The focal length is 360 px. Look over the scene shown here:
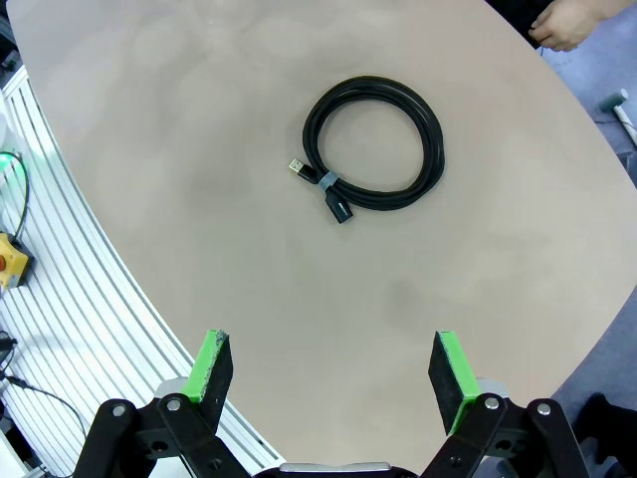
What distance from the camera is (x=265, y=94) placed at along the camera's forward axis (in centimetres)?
38.6

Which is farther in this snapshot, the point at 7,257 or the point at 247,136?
the point at 7,257

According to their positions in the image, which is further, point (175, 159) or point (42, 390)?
point (42, 390)

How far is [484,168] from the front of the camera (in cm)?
37.7

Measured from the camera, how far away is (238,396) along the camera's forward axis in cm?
36.9

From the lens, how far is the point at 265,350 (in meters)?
0.371

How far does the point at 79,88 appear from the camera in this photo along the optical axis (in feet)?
1.295

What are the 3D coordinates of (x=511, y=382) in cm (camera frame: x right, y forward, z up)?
(22.6, 36.2, -15.9)

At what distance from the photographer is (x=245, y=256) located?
377 millimetres

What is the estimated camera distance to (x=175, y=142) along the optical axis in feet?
1.265

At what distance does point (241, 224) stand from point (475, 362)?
0.987ft

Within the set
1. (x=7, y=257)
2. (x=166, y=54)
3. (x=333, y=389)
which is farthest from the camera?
(x=7, y=257)

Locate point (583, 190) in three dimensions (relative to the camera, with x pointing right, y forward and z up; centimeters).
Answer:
(34.2, 37.3, 7.3)

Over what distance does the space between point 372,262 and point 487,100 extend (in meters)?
0.245

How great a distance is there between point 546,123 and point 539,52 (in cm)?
140.6

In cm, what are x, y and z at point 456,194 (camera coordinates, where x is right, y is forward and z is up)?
(15.1, 37.6, 5.8)

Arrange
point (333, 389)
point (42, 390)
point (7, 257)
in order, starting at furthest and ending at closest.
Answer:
point (42, 390) > point (7, 257) > point (333, 389)

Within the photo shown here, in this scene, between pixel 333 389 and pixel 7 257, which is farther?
pixel 7 257

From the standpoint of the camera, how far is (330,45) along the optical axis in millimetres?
389

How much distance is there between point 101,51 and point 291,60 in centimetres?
28.8

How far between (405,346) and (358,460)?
0.146m

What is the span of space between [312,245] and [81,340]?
0.465 meters

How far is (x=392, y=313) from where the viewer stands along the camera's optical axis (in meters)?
0.370
